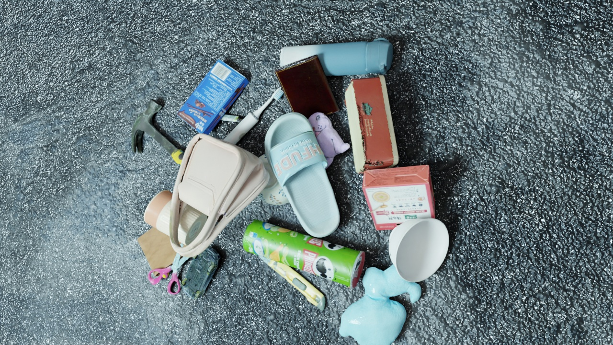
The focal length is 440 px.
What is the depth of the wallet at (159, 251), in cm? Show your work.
Edge pixels: (148, 230), (166, 267)
Real span across the line of sight ≈ 9.3 cm
Span in pixels = √((166 − 148)² + (267 − 230)²) = 41 px
Distance from the camera = focal length × real span ÷ span in pixels = 440 × 9.3 ÷ 41 = 99.8 cm
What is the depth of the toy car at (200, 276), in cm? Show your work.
Edge pixels: (212, 247), (188, 295)
Real span across the line of sight ≈ 11.6 cm
Span in pixels = √((212 − 188)² + (295 − 247)²) = 54 px
Distance from the camera = focal length × real span ÷ span in pixels = 440 × 11.6 ÷ 54 = 94.5 cm
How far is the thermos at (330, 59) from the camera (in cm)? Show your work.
Edge pixels: (280, 59), (392, 55)
Real span across the line of sight ≈ 22.3 cm
Span in pixels = √((392 − 280)² + (59 − 55)²) = 112 px
Distance from the camera = focal length × real span ÷ span in pixels = 440 × 22.3 ÷ 112 = 87.6 cm
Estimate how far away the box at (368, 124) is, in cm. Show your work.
Edge pixels: (364, 78), (378, 168)
Real span across the line of sight ≈ 16.9 cm
Span in pixels = √((378 − 364)² + (168 − 78)²) = 91 px
Distance from the camera = focal length × real span ÷ span in pixels = 440 × 16.9 ÷ 91 = 81.7 cm
